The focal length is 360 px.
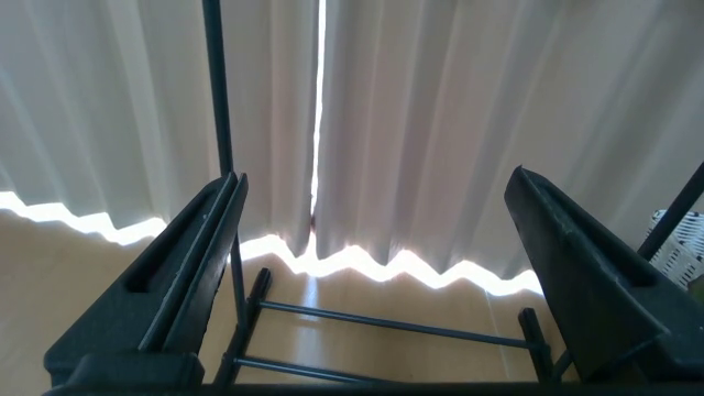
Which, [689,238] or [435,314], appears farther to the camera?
[435,314]

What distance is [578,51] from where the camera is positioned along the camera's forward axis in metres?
0.737

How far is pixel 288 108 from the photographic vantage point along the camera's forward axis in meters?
0.912

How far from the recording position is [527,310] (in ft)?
3.193

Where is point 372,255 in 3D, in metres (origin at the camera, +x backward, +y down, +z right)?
(-1.097, 0.178, 0.074)

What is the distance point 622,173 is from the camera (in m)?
0.858

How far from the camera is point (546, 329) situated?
948 mm

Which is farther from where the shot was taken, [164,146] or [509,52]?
[164,146]

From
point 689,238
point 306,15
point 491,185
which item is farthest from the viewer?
point 491,185

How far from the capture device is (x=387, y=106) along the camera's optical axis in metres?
0.864

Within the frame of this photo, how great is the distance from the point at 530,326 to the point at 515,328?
0.039 metres

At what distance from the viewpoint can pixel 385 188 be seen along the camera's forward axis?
996mm

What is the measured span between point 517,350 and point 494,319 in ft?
0.296

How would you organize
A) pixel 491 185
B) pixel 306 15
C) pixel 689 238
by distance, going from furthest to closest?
pixel 491 185 → pixel 306 15 → pixel 689 238

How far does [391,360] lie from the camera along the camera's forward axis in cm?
84.0

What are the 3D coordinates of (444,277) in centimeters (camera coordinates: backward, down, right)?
(-106.3, 23.8, 28.7)

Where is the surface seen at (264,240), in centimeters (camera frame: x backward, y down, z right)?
(-109.6, 13.1, -25.5)

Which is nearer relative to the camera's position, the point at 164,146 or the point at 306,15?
the point at 306,15

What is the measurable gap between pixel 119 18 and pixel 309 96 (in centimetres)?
47.5

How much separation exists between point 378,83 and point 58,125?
92.9cm

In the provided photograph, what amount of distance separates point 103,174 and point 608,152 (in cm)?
137.9

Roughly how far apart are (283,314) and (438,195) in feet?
1.698

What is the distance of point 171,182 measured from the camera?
1.067 m
